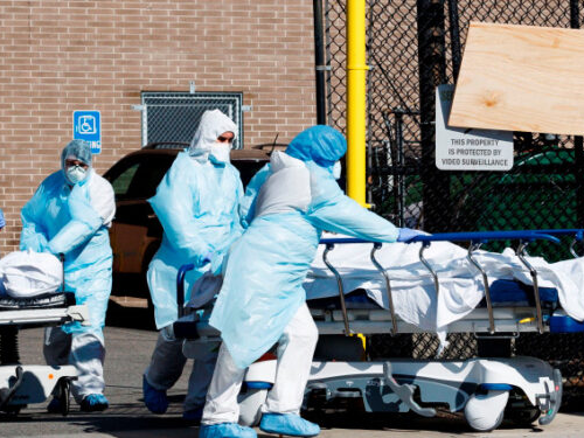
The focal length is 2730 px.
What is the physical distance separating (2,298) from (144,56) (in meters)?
21.5

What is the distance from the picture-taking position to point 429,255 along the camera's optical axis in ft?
48.9

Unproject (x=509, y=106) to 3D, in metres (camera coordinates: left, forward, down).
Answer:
(-1.33, 16.65, -0.68)

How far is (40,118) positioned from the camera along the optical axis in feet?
120

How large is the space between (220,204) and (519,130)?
1903mm

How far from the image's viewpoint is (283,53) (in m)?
37.8

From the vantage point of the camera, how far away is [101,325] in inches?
698

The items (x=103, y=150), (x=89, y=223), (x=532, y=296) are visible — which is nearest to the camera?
(x=532, y=296)

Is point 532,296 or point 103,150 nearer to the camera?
point 532,296

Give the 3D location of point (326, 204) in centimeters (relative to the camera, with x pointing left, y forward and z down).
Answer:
(-17, 1363, -7)

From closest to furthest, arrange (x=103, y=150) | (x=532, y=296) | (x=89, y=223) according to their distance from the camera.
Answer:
(x=532, y=296)
(x=89, y=223)
(x=103, y=150)

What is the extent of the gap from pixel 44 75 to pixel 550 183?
19.4 m

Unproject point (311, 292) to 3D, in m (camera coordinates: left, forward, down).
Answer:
(-0.10, 14.52, 0.39)

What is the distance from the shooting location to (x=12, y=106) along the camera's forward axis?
36.5 m

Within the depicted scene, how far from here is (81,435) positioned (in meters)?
14.7

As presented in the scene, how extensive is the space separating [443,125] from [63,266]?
248cm

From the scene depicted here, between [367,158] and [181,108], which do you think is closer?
[367,158]

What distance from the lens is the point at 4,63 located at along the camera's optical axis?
36.5 meters

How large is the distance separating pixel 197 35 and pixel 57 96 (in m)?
2.18

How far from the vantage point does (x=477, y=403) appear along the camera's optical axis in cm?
1432

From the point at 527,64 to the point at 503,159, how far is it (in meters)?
0.60

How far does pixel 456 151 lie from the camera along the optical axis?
54.5 ft

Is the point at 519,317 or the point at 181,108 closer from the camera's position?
the point at 519,317
